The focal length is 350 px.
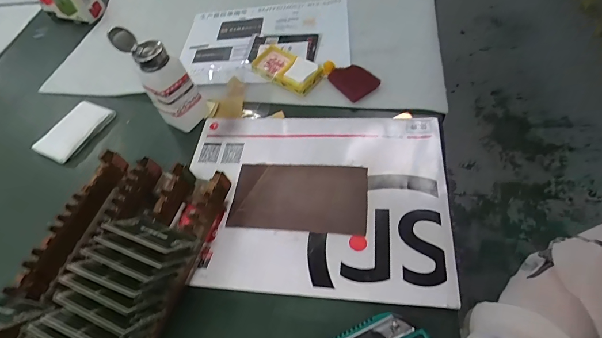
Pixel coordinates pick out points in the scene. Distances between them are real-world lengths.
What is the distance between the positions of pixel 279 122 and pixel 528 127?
1.22 metres

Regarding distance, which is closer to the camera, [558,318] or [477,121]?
[558,318]

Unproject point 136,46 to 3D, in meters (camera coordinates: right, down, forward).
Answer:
(-0.204, -0.152, 0.432)

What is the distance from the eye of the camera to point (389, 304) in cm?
34.2

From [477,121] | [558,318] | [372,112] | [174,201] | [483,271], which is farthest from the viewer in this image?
[477,121]

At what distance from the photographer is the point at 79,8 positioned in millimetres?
702

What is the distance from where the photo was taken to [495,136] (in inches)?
51.51

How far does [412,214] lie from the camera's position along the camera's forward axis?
38.7cm

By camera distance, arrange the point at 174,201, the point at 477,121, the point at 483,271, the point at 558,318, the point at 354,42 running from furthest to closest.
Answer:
the point at 477,121
the point at 483,271
the point at 354,42
the point at 174,201
the point at 558,318

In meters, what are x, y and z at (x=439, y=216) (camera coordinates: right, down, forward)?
(0.151, 0.052, 0.380)

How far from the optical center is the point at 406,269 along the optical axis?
0.35 m

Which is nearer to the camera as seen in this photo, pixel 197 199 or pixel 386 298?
pixel 386 298

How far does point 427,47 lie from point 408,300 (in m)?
0.38

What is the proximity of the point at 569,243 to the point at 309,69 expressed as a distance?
1.224ft

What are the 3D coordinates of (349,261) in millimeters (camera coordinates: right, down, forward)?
(51, 98, 369)

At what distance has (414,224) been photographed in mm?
380

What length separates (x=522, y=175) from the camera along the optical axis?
1210 mm

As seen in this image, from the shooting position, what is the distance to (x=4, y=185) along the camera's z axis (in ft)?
1.66

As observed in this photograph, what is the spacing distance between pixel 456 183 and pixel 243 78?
93.6 cm

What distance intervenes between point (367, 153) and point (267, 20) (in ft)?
1.13

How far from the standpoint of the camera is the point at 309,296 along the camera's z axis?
358 mm

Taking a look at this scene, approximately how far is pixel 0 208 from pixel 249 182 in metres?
0.36

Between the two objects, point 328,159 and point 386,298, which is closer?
point 386,298
